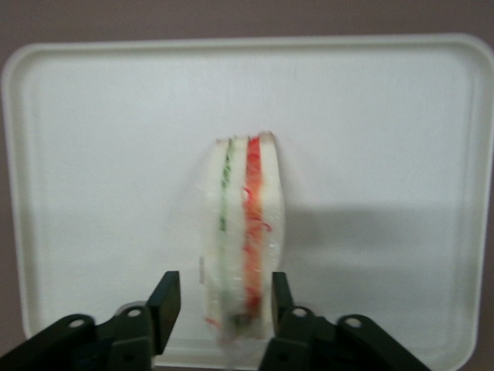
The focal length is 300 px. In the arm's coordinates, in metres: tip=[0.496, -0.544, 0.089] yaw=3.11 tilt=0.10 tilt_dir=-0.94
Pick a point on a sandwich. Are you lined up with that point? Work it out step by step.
Sandwich: pixel (240, 232)
Where the gripper would land: (232, 269)
Offset right in the image ≈ 0.006 m
Offset up in the image ≈ 0.023 m
Image right, in the arm's axes = (cos(yaw), sin(yaw)) = (cos(3.11), sin(3.11)) = (-1.000, 0.032)
Image up, in the arm's axes = (-sin(yaw), cos(yaw)) = (-0.032, -1.000)
Move = offset right * image right + offset up * image up = 0.006 * (-1.000, 0.032) + 0.023 * (-0.032, -1.000) = (-0.007, -0.023) m
Target = tip + move = (0.496, -0.544) + (-0.007, -0.023) = (0.489, -0.567) m
Distance to move = sqrt((-0.007)^2 + (-0.023)^2) = 0.024 m
Lined up (within 0.02 m)? 0.024 >= 0.02, so no
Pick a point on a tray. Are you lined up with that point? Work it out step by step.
Tray: pixel (386, 115)
Where the gripper would land: (232, 269)
Offset right in the image ≈ 0.116 m
Offset up in the image ≈ 0.103 m
Image right, in the arm's axes = (cos(yaw), sin(yaw)) = (cos(3.11), sin(3.11)) = (-1.000, 0.032)
Image up, in the arm's axes = (-sin(yaw), cos(yaw)) = (-0.032, -1.000)
Move = offset right * image right + offset up * image up = 0.116 * (-1.000, 0.032) + 0.103 * (-0.032, -1.000) = (-0.119, -0.099) m
Target = tip + move = (0.496, -0.544) + (-0.119, -0.099) = (0.377, -0.643) m
Distance to move = sqrt((-0.119)^2 + (-0.099)^2) = 0.155 m
Lined up (within 0.02 m)? 0.155 >= 0.02, so no
